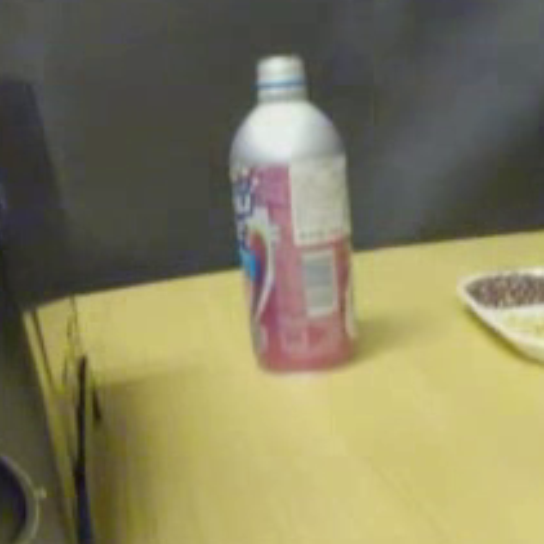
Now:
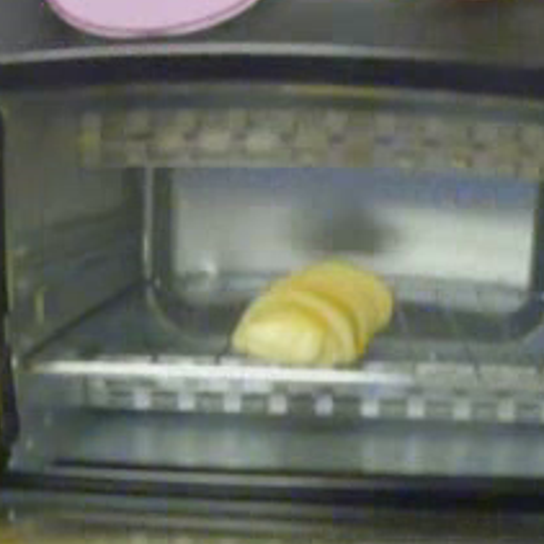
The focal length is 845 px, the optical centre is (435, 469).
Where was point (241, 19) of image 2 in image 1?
out of view
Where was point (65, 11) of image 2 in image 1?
out of view
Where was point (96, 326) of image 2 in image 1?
out of view
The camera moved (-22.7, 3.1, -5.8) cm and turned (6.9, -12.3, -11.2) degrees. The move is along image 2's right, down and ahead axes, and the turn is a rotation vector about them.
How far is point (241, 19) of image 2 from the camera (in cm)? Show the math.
Match in image 1: out of view, so can't triangulate
Depth ≈ 63.3 cm
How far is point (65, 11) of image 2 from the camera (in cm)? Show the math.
Match in image 1: out of view, so can't triangulate
Depth ≈ 61.8 cm
